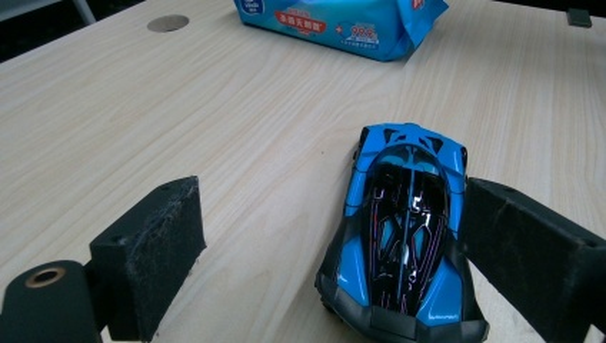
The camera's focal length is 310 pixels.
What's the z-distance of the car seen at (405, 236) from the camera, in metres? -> around 0.142 meters
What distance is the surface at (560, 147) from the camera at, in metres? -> around 0.223 meters
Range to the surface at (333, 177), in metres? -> around 0.207 meters
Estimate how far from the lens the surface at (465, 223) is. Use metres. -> around 0.096 meters
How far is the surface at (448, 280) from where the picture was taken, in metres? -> around 0.132 meters
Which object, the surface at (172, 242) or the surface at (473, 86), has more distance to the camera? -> the surface at (473, 86)
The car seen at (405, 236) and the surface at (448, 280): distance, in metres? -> around 0.025 meters
